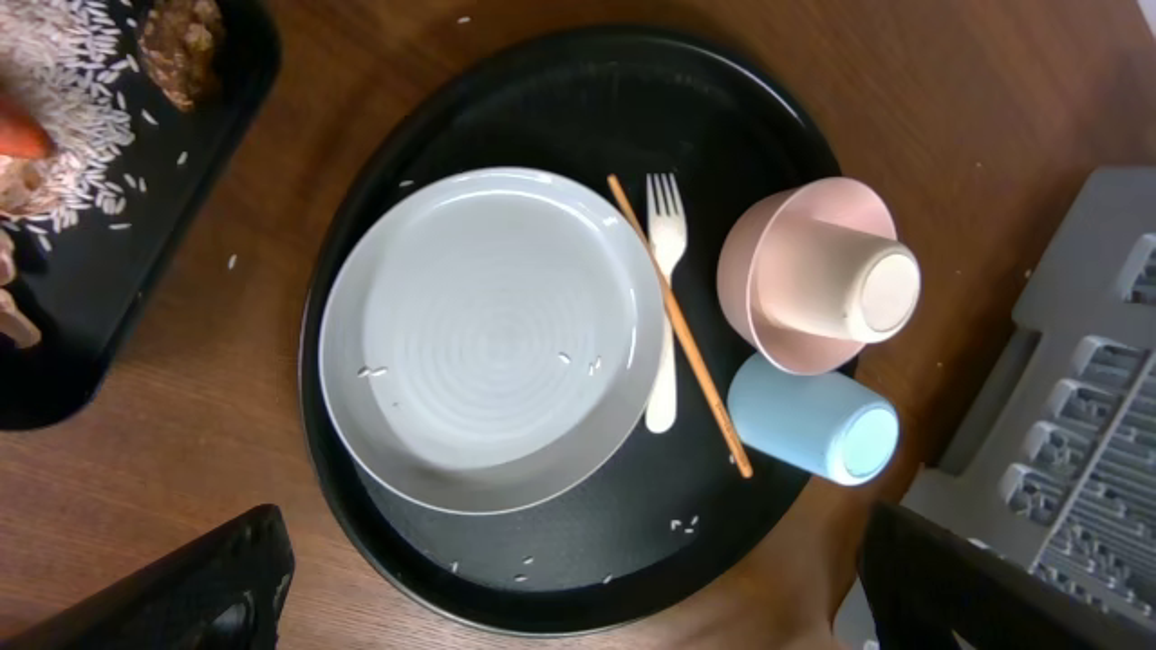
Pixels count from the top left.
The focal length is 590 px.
Find the depth of the black tray at (624, 100). Give it in inches.
=> 12.7 inches
Would the plate at (492, 322) go between two walls 20 inches apart? True or false?
=> true
Estimate the real-world distance between the plate at (492, 322) and the carrot at (26, 143). Give it in inches.
=> 7.9 inches
